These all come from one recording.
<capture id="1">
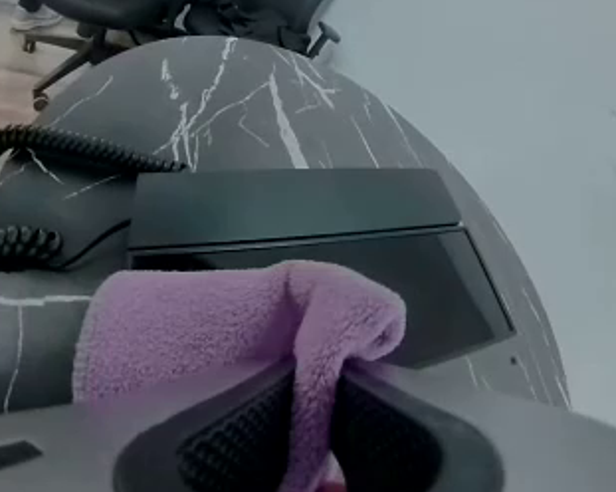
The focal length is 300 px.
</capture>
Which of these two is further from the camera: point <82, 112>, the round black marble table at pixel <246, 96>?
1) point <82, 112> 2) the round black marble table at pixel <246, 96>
2
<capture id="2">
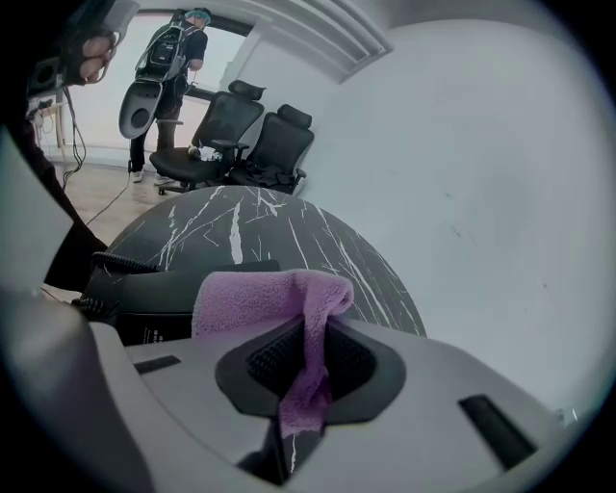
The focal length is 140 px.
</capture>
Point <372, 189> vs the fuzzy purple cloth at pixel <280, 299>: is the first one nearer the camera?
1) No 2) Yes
1
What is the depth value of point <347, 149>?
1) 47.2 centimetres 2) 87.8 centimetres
2
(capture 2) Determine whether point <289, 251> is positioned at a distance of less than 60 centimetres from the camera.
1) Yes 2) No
1
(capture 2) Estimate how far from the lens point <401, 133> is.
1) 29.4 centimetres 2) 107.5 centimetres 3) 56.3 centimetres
3
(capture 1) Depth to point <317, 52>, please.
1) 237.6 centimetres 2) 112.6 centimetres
2
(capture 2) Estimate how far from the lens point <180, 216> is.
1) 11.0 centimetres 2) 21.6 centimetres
2
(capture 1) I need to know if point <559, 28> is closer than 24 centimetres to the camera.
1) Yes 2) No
2
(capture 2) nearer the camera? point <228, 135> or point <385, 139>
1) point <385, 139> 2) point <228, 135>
1
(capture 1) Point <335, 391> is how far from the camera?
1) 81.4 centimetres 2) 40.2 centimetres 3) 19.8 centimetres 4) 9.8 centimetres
4
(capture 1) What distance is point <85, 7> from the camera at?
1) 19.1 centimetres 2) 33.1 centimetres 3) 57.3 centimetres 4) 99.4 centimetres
3
